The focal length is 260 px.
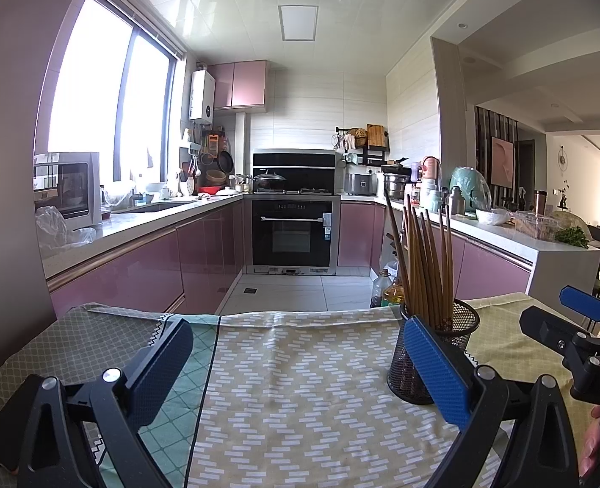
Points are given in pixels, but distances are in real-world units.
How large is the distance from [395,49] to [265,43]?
123.9cm

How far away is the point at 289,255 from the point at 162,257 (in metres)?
1.671

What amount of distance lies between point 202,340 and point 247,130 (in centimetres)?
281.0

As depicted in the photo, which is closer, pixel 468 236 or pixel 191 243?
pixel 468 236

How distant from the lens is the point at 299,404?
0.233 metres

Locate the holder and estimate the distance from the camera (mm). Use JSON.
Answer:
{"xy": [461, 322], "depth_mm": 237}

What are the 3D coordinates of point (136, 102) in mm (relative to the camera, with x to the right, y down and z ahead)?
(-1246, -1083, 1485)

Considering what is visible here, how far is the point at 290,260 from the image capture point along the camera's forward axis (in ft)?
8.342

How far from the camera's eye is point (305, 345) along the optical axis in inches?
13.16

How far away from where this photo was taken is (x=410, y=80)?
1931 millimetres

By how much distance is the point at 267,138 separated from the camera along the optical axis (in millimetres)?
2770

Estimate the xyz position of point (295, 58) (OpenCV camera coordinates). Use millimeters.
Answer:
(-45, -1976, 2278)

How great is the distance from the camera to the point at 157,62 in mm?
1609

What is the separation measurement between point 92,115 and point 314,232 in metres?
2.080

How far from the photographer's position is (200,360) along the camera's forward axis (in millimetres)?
286

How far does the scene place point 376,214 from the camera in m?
2.378

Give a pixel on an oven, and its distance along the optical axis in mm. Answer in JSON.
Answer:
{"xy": [292, 233], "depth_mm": 2471}

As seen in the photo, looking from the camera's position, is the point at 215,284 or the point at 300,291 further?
the point at 300,291

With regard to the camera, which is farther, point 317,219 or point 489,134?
point 489,134
